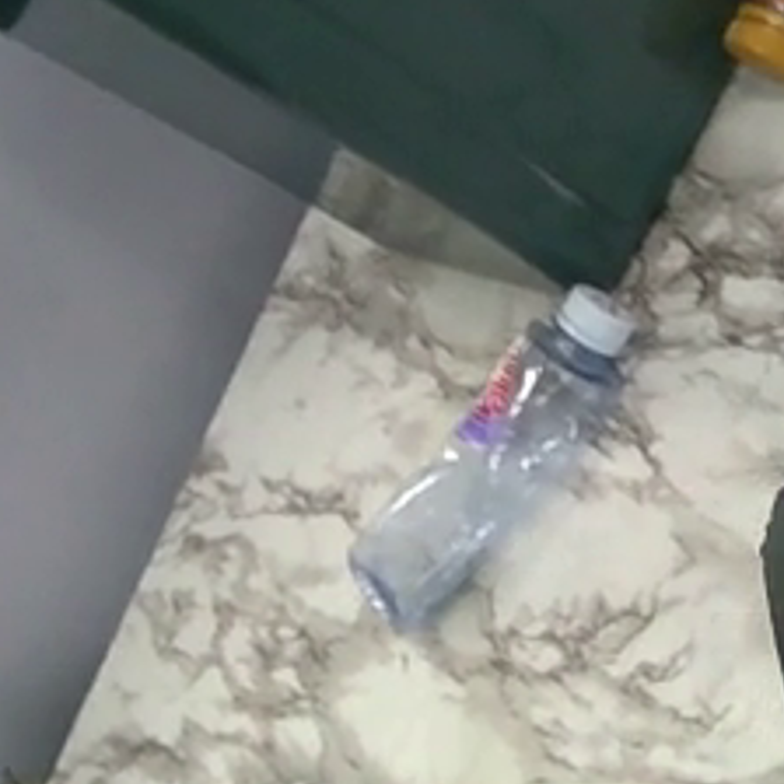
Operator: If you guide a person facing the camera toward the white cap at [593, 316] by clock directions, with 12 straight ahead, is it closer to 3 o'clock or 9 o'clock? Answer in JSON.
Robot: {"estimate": "9 o'clock"}
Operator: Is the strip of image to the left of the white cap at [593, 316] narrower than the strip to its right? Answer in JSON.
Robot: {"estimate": "no"}
